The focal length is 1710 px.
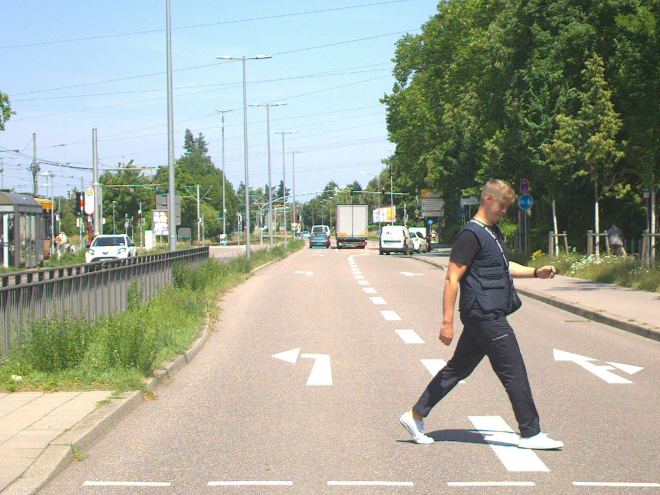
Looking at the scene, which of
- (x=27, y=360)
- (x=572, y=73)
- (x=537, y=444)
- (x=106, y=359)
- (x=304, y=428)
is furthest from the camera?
(x=572, y=73)

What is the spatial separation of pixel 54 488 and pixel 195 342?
10025 mm

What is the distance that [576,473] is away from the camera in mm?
10539

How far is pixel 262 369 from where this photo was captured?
715 inches

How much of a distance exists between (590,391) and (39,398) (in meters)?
5.09

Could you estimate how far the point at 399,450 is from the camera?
11562 millimetres

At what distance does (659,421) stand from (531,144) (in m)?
57.5

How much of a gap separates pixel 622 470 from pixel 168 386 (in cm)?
612

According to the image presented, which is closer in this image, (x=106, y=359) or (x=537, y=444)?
(x=537, y=444)

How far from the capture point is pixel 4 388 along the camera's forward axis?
1463cm

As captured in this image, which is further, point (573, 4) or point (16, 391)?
point (573, 4)

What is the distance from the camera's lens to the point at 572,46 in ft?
194

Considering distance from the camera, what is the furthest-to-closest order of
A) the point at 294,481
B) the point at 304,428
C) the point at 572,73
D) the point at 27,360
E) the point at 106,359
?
1. the point at 572,73
2. the point at 106,359
3. the point at 27,360
4. the point at 304,428
5. the point at 294,481

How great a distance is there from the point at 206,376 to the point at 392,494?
7.83 meters

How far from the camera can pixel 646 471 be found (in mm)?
10651

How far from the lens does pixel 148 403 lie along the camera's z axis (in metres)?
14.2

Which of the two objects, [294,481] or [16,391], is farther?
[16,391]

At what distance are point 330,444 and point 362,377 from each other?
17.8 ft

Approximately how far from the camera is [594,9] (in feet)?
194

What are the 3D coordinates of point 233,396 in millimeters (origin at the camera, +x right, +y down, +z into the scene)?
(-871, 1324, 15312)

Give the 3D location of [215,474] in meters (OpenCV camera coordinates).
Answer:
(-0.71, 1.39, 10.53)

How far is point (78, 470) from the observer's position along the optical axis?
10485 mm

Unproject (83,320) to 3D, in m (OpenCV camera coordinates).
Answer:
(-2.72, 0.81, 18.91)
